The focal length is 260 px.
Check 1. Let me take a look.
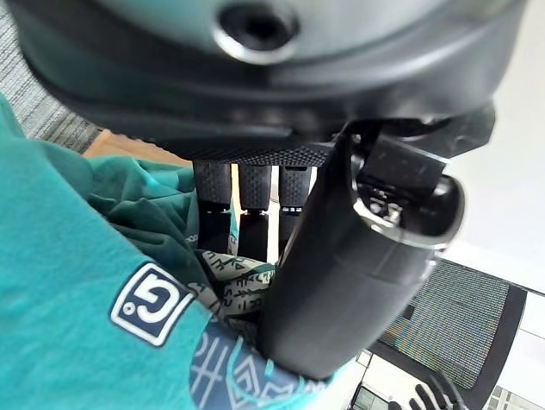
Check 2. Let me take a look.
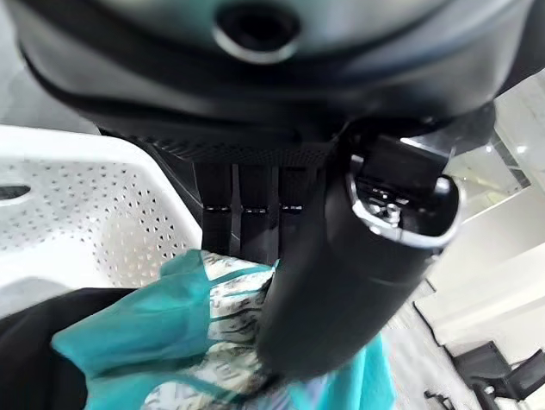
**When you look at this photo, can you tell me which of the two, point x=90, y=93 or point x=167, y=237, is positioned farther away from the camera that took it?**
point x=167, y=237

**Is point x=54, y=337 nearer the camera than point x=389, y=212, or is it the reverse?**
point x=389, y=212

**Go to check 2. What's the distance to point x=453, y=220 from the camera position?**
6.7cm

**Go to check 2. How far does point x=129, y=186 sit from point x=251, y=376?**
22.3cm

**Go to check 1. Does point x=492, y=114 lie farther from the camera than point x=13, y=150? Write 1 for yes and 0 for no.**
0

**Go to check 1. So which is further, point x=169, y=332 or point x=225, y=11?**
point x=169, y=332

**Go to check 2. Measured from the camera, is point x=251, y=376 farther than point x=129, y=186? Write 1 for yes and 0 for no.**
0

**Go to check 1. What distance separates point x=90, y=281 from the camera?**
8.8cm

